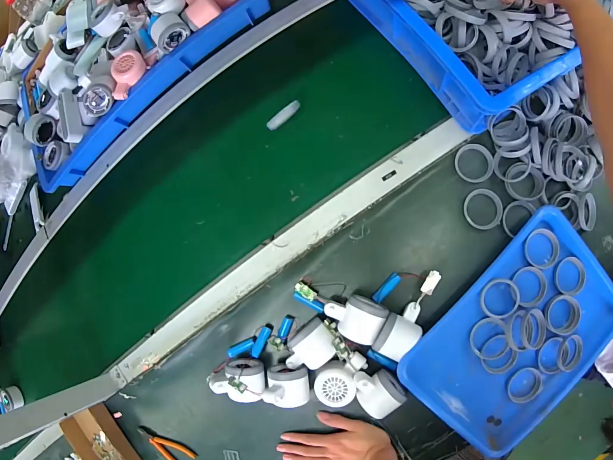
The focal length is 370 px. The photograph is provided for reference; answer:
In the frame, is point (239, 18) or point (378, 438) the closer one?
point (378, 438)

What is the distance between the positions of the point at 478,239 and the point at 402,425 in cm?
30.8

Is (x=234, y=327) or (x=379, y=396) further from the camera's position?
(x=234, y=327)

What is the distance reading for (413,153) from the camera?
1.711ft

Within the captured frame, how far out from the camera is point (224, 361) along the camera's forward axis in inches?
21.43

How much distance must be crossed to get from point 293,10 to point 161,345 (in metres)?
0.623

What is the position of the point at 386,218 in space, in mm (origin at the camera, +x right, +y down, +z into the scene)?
(116, -17, 523)

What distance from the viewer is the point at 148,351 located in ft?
1.925

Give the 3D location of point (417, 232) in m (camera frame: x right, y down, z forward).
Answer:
(0.160, 0.003, 0.512)

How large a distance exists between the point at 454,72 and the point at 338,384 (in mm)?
442

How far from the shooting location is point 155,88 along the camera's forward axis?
58.8 centimetres

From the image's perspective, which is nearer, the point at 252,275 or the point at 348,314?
the point at 348,314

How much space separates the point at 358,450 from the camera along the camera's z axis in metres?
0.472

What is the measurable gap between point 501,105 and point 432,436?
1.641 ft

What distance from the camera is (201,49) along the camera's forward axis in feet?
1.888

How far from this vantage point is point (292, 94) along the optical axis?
1.823ft

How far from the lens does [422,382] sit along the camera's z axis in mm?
456

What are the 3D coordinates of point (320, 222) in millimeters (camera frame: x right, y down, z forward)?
(20, -12, 540)

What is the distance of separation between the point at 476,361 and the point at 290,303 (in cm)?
29.0

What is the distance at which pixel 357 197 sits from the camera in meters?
0.534

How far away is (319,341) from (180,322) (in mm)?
253
